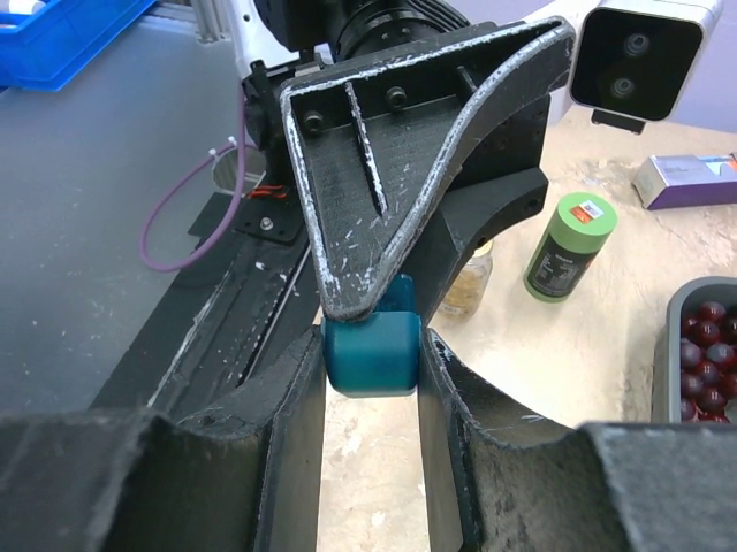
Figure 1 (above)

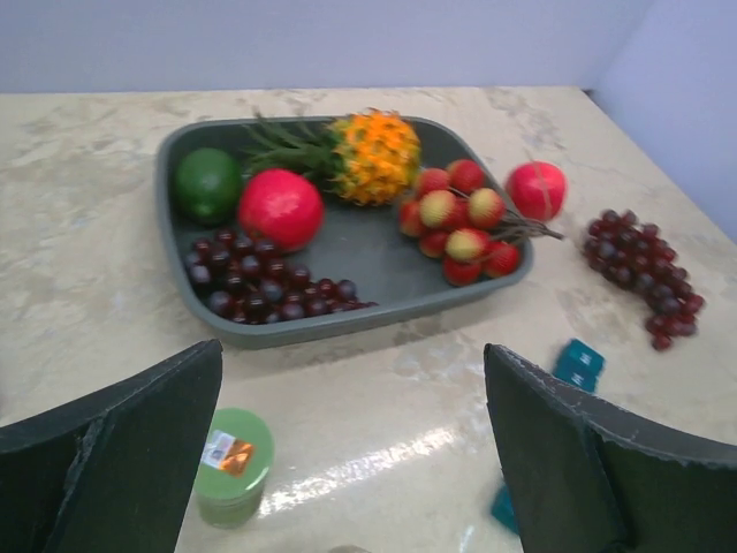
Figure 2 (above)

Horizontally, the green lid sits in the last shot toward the left.
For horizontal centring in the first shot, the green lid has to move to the left.
